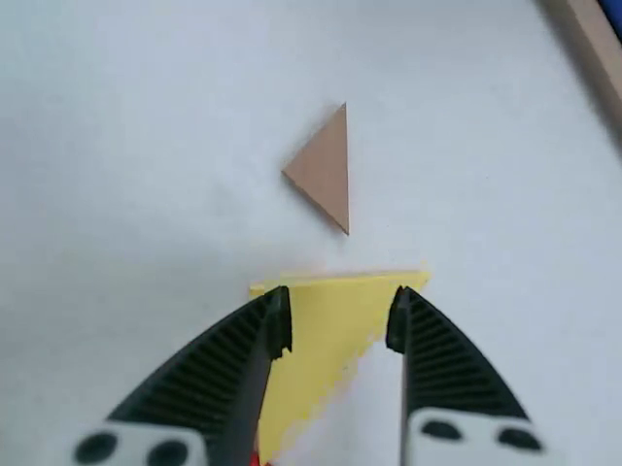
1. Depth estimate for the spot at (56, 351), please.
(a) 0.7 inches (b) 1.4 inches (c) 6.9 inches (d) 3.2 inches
c
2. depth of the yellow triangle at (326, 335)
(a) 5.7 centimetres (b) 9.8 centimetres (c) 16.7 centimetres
c
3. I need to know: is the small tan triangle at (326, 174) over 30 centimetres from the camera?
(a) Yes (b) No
b
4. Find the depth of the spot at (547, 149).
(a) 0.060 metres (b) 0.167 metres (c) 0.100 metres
b
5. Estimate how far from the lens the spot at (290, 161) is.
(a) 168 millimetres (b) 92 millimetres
a
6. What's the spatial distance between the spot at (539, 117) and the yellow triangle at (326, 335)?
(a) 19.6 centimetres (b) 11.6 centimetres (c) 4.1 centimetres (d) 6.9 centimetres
b
